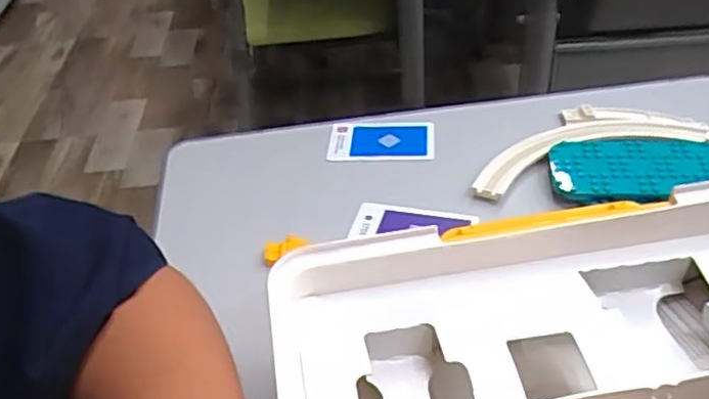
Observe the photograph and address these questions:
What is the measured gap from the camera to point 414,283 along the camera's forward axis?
0.330 meters

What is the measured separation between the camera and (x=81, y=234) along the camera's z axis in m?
0.303

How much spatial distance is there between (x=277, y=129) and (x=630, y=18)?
83.4 centimetres

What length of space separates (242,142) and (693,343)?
37.3 centimetres

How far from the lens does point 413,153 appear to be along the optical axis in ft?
1.763

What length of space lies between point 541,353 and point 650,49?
3.299 ft

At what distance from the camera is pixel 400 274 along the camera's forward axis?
1.090 ft

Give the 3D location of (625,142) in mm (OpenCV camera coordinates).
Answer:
(206, -43, 504)

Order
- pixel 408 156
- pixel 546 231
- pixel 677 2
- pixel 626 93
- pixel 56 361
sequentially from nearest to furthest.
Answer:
pixel 56 361, pixel 546 231, pixel 408 156, pixel 626 93, pixel 677 2

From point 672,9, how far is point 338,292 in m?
1.050

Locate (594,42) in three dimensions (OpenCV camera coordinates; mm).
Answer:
(425, -275, 1181)

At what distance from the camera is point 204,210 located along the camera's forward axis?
0.598 meters

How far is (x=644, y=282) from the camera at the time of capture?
0.346 m

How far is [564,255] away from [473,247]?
51mm

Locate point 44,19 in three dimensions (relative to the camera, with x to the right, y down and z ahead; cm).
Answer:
(-101.1, -58.4, 228.1)

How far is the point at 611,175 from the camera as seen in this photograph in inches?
19.00

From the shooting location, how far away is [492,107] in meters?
0.579

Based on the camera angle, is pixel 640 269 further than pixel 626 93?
No

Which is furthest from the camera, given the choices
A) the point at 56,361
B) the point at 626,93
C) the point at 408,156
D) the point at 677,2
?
the point at 677,2

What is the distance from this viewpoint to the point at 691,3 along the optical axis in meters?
1.137

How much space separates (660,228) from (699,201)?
2.6 centimetres

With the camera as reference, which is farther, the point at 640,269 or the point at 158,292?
the point at 640,269

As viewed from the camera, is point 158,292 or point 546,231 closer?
point 158,292
